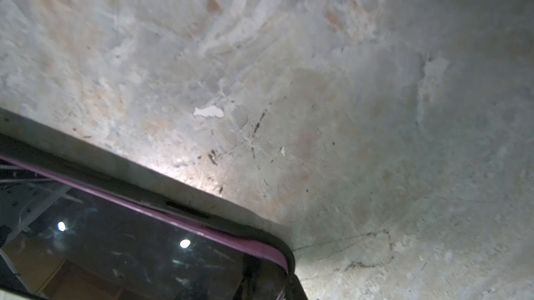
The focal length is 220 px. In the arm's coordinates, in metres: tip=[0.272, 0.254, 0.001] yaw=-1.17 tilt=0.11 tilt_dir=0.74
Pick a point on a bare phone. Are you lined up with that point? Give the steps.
Bare phone: at (73, 239)
Spot straight below the gripper: (264, 274)
Gap right in the picture ≈ -0.087 m
Gap up in the picture ≈ 0.014 m
Picture right, in the arm's axes = (cos(yaw), sin(yaw)) = (cos(-1.17), sin(-1.17)) = (0.390, -0.921)
Picture up, in the arm's axes = (-sin(yaw), cos(yaw)) = (0.921, 0.390)
Move = gap right × picture right + gap up × picture up = -0.087 × (0.390, -0.921) + 0.014 × (0.921, 0.390) = (-0.021, 0.086) m
Target = tip + move = (0.272, 0.254) + (-0.021, 0.086) = (0.251, 0.340) m
Length of the move = √((-0.021)² + 0.086²) = 0.089 m
Lined up (within 0.02 m)? 0.089 ≥ 0.02, so no
